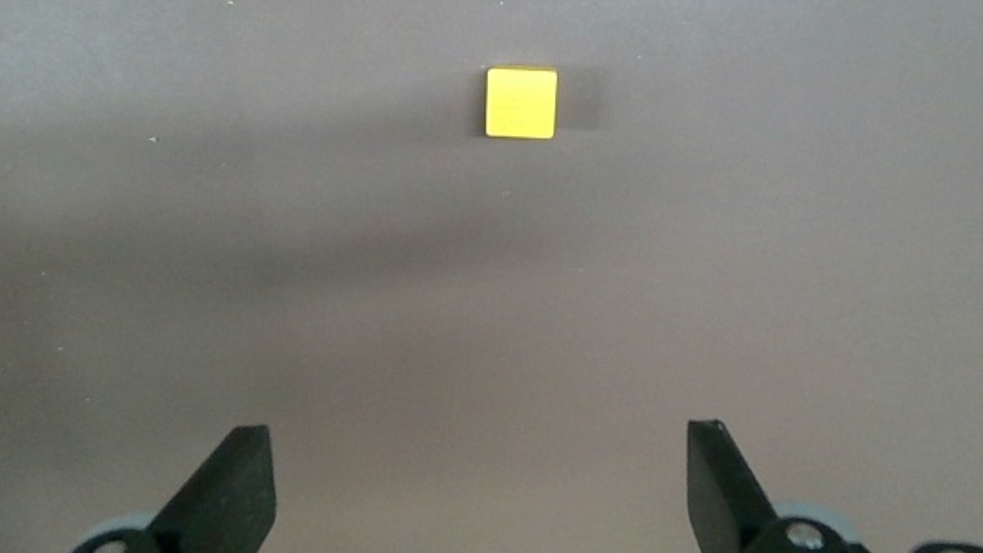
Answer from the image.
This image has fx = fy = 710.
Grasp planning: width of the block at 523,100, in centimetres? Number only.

5

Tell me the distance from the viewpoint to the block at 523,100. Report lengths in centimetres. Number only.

52

